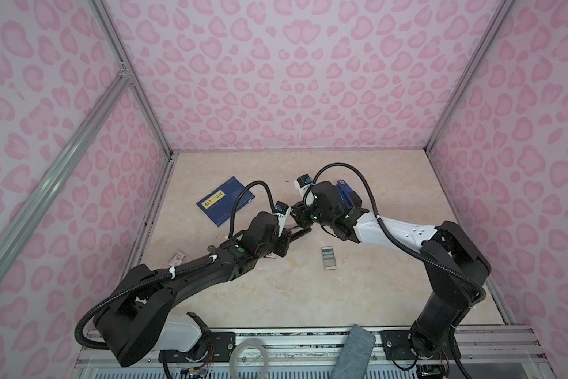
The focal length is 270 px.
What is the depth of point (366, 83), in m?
1.02
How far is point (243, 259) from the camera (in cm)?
61.1
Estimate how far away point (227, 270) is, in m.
0.58
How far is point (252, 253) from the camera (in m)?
0.66
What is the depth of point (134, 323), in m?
0.42
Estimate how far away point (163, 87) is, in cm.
101.9
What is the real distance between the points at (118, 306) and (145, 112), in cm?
81.4
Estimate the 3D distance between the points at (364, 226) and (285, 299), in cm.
38.1
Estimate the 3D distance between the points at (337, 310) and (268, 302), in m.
0.21
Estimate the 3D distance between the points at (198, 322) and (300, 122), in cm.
81.1
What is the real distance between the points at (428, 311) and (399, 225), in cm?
20.6
